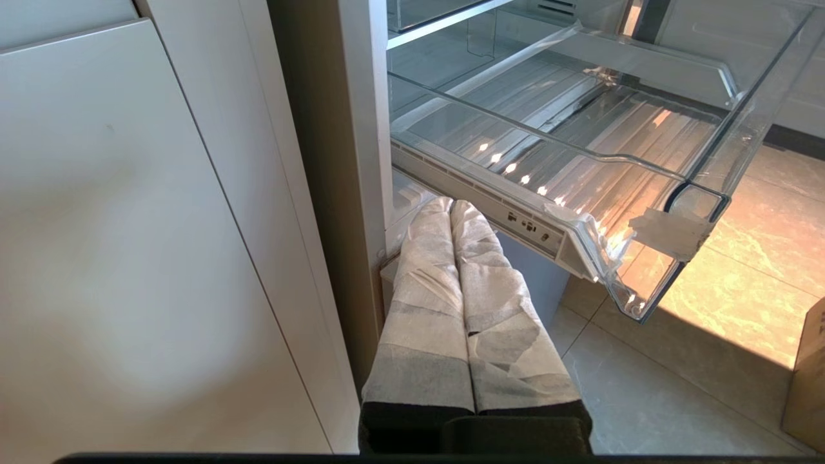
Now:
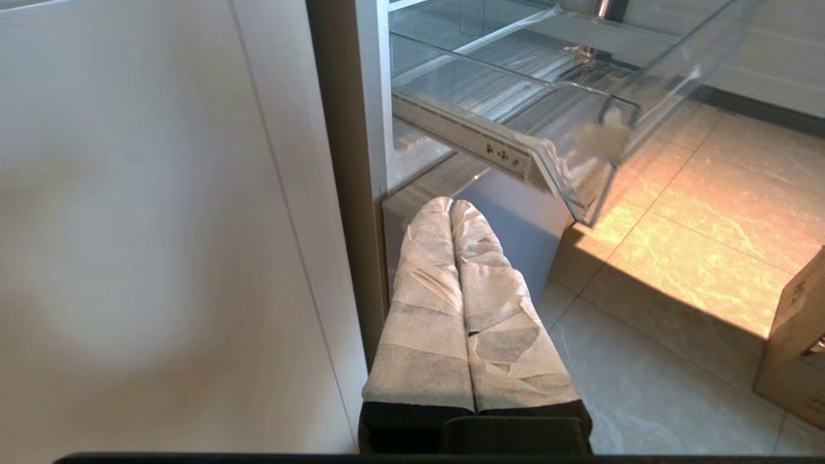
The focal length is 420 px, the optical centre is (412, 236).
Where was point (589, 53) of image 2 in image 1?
[611, 75]
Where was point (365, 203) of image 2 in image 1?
[359, 266]
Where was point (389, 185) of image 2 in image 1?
[388, 248]
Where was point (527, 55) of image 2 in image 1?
[544, 80]
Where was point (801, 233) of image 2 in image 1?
[821, 250]
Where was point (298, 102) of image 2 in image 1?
[271, 175]
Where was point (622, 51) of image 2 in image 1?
[652, 76]
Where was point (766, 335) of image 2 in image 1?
[791, 365]
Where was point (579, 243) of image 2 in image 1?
hidden
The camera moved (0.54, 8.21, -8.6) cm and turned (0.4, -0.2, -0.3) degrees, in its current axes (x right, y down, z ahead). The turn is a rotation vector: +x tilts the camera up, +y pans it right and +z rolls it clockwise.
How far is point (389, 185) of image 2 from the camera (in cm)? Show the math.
In image 1: (388, 248)
Lens distortion: small
With the camera's turn undone = (388, 248) rotated by (-0.4, 0.2, 0.3) degrees = (389, 251)
Disparity in y = 251 − 185 = 66 px
Pixels from centre = 251 − 236 = 15 px
Depth = (focal length × move down − pixels from centre × move ahead) ÷ disparity = (420 × 8.21 − 15 × (-8.6)) ÷ 66 = (3448.2 − (-129)) ÷ 66 = 3577.2 ÷ 66 = 54.2 cm
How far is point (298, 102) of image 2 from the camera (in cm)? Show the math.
In image 1: (271, 175)
Lens distortion: small
With the camera's turn undone = (271, 175) rotated by (-0.4, 0.2, 0.3) degrees = (273, 177)
Disparity in y = 177 − 102 = 75 px
Pixels from centre = 177 − 236 = -59 px
Depth = (focal length × move down − pixels from centre × move ahead) ÷ disparity = (420 × 8.21 − (-59) × (-8.6)) ÷ 75 = (3448.2 − 507.4) ÷ 75 = 2940.8 ÷ 75 = 39.2 cm
